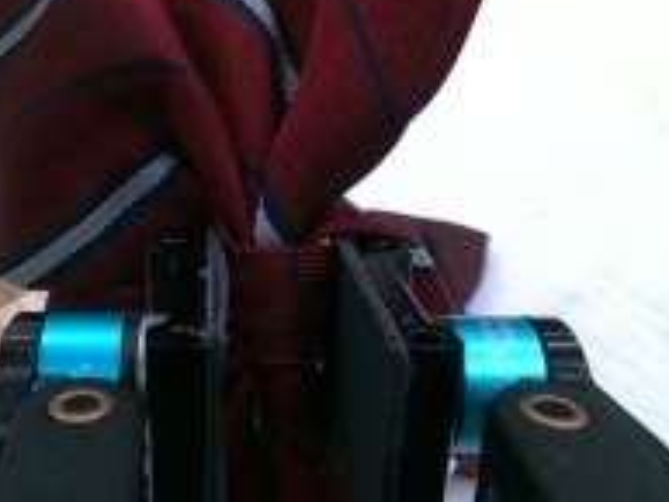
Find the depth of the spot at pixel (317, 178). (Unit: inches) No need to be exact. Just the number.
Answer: 4
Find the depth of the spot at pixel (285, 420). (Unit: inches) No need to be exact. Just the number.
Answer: 4
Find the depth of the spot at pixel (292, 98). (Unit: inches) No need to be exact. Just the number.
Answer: 4
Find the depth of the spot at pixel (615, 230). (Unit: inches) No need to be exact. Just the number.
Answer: 14
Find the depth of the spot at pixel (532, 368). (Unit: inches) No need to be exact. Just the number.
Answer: 3
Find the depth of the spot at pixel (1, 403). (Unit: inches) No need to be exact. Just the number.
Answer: 3
